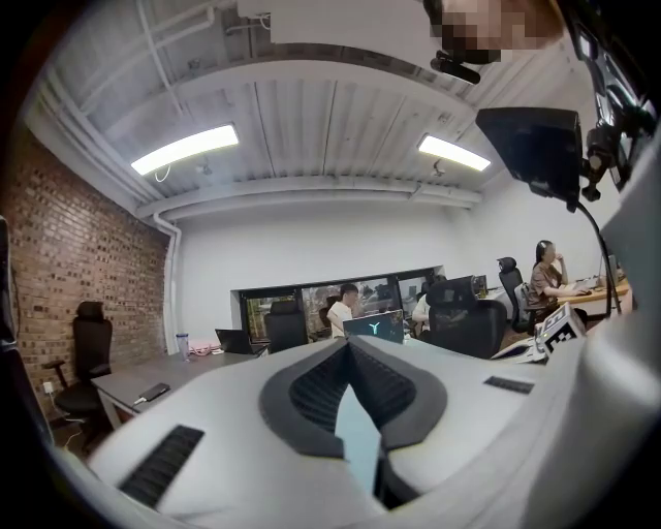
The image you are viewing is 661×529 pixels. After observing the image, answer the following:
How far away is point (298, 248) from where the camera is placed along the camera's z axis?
2251mm

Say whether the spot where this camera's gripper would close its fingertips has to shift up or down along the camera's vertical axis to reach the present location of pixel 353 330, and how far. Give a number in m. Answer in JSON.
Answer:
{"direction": "down", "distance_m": 0.333}

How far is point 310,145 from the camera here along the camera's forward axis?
1.662 meters

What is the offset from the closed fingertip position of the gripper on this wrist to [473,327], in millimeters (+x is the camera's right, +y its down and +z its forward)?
(641, 259, 457)

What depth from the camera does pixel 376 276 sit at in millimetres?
2437

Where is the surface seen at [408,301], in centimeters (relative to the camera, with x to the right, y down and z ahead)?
(126.9, 70.7, 258.2)

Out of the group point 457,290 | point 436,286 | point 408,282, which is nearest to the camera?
point 457,290

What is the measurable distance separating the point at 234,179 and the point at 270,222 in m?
0.859

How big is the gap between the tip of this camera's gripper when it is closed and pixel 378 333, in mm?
847

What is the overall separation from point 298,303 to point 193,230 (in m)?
2.124

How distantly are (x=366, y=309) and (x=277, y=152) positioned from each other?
8.626 feet

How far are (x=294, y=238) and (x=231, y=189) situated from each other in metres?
1.078

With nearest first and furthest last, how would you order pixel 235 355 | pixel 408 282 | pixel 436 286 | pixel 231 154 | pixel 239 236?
pixel 436 286 < pixel 235 355 < pixel 231 154 < pixel 239 236 < pixel 408 282

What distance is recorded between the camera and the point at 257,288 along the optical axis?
2.044 metres

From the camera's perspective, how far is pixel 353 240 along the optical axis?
2415 millimetres

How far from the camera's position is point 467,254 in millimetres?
2562

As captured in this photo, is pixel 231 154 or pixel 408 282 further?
pixel 408 282

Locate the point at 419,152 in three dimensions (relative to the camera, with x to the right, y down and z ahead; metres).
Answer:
(1.228, -1.626, 1.873)

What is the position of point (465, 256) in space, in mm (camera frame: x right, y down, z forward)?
(2566, -95, 2603)

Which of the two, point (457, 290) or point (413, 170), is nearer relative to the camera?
point (457, 290)

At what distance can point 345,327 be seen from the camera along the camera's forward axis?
828mm

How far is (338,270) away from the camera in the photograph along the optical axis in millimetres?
2284

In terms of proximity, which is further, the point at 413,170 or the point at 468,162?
the point at 413,170

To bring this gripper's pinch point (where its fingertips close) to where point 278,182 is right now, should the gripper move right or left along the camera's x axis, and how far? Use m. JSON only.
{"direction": "left", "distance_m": 0.706}

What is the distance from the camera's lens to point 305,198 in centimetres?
190.7

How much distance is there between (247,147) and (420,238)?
3.000m

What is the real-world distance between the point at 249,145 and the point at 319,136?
2.794ft
